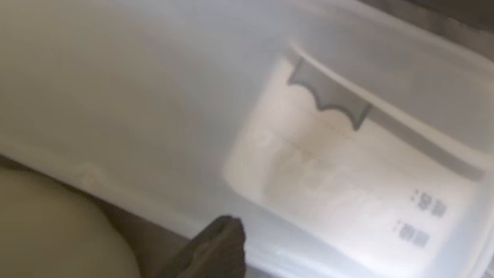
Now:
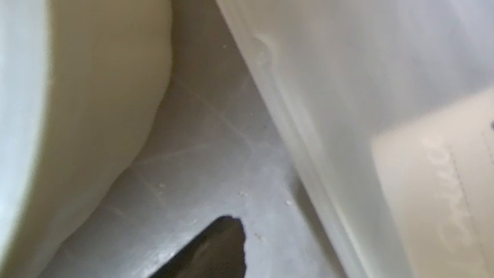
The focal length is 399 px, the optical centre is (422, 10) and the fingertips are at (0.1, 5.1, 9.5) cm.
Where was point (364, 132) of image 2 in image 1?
[216, 165]
